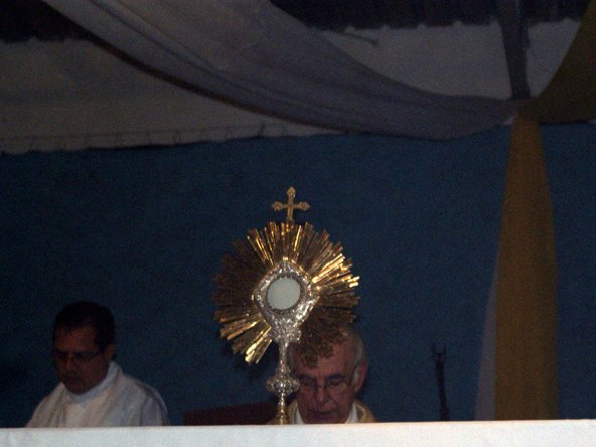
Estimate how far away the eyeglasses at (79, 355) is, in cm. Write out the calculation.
Opposite edges: (52, 354), (100, 355)
Real size ≈ 13.3 cm
Size in pixels = sqrt((100 - 52)^2 + (355 - 354)^2) = 48 px
Focal length ≈ 2310 px
Depth = focal length * real size / size in pixels = 2310 * 13.3 / 48 = 640.1 cm
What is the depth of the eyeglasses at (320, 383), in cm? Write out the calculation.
Opposite edges: (298, 383), (351, 382)
Real size ≈ 12.4 cm
Size in pixels = sqrt((351 - 298)^2 + (383 - 382)^2) = 53 px
Depth = focal length * real size / size in pixels = 2310 * 12.4 / 53 = 540.5 cm
